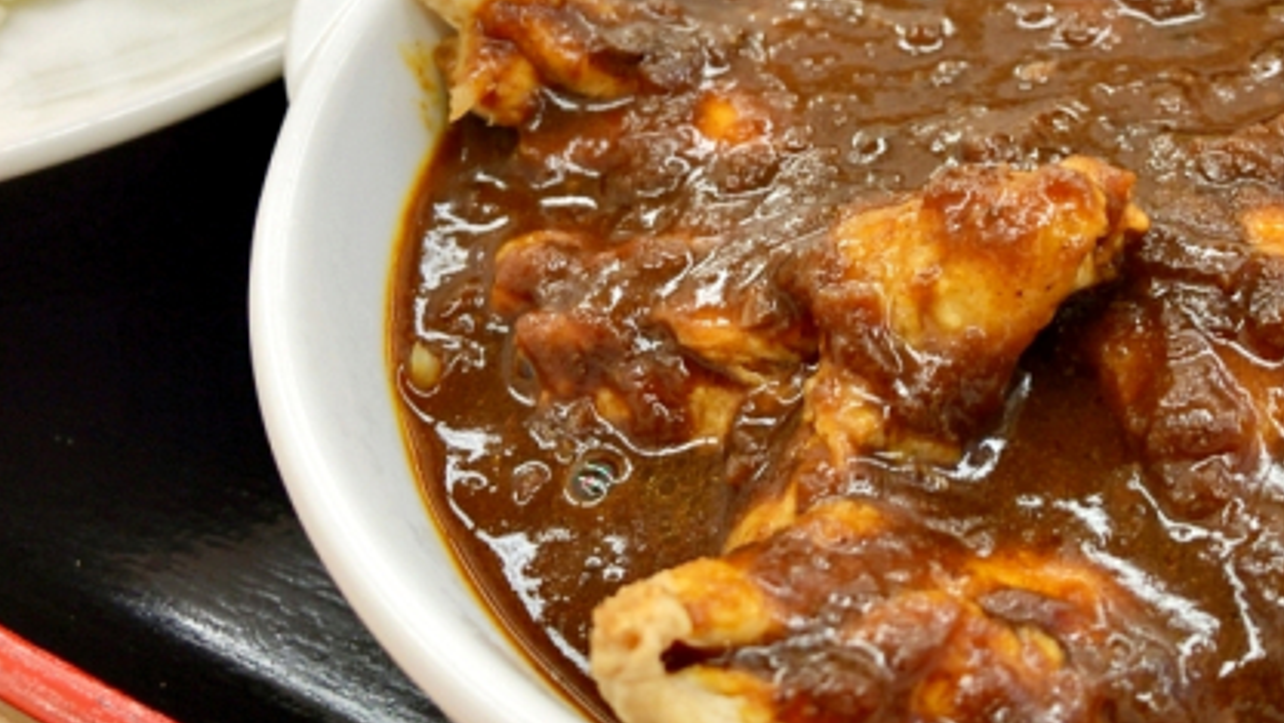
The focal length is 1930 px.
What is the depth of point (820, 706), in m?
0.16
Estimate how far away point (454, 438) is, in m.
0.20
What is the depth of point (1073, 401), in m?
0.19
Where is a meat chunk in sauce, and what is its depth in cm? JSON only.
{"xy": [900, 678], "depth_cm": 16.5}
